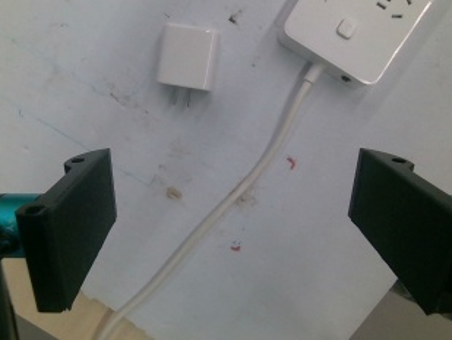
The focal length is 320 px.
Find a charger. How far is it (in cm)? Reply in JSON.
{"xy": [187, 56], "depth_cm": 25.4}
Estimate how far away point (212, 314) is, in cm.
31.5
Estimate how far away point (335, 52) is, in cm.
24.4
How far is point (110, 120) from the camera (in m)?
0.296
